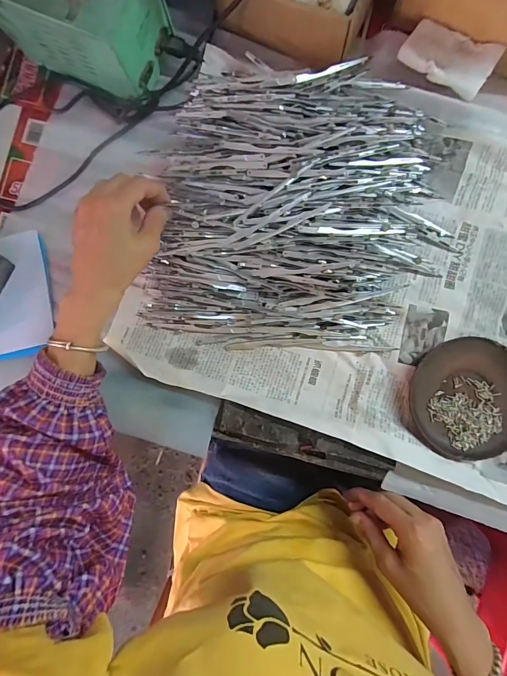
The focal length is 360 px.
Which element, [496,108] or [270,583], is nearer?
[270,583]

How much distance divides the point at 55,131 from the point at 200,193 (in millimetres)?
197

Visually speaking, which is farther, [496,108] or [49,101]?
[49,101]

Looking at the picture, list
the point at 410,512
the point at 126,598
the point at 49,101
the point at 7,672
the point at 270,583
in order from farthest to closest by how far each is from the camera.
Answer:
the point at 126,598 > the point at 49,101 > the point at 410,512 > the point at 270,583 > the point at 7,672

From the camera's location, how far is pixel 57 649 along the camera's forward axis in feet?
0.72

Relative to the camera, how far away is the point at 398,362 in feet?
1.23

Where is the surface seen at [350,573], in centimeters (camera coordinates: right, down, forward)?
(9.7, 23.4, 37.3)

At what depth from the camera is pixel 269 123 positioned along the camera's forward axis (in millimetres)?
350

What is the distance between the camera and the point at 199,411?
1.255ft

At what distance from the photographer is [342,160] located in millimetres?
342

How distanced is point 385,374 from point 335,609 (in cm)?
20.9

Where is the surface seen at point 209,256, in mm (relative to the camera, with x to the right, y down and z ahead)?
(-45, -84, 366)

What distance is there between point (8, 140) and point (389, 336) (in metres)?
0.48

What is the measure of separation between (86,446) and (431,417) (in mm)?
324

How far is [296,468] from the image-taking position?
47.4 cm

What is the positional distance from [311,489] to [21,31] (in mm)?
598

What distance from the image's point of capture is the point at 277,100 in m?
0.35

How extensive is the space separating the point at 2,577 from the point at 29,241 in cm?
32.3

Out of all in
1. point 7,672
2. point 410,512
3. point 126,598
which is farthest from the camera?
point 126,598

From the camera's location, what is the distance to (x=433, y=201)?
377 mm

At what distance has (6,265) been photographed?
390 millimetres

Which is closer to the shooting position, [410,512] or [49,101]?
[410,512]

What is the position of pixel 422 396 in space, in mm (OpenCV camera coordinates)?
(169, 58, 362)
